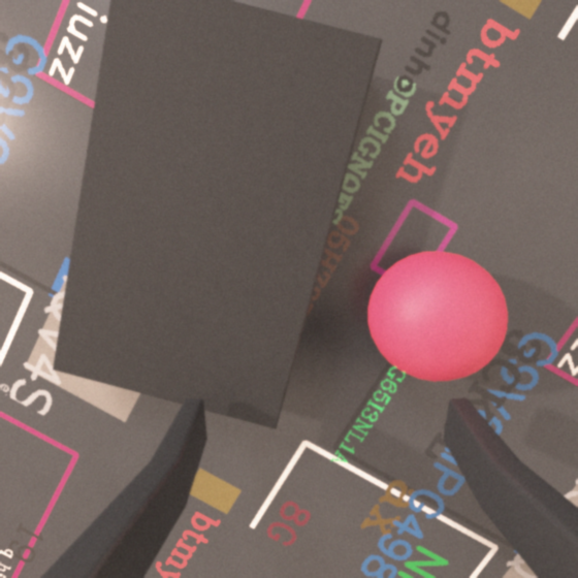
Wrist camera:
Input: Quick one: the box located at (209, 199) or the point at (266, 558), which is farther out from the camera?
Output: the point at (266, 558)
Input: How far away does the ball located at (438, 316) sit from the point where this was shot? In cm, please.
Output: 10.3 cm
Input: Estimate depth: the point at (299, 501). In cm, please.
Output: 16.0 cm
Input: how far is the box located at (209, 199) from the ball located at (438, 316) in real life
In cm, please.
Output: 7.8 cm
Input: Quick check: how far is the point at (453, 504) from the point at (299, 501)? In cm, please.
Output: 6.6 cm
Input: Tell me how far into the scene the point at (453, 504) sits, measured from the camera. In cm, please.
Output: 15.7 cm
